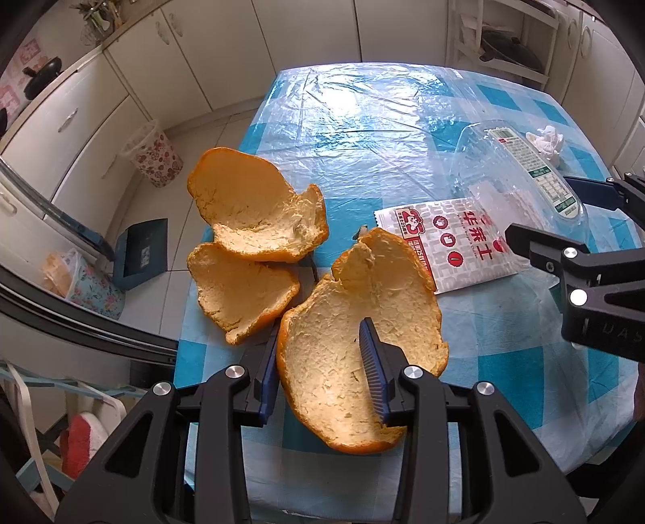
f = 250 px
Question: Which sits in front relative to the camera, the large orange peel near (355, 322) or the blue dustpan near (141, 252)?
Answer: large orange peel

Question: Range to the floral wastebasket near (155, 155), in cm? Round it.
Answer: 78

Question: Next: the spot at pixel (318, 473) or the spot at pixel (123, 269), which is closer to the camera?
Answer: spot at pixel (318, 473)

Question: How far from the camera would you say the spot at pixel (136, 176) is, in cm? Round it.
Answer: 94

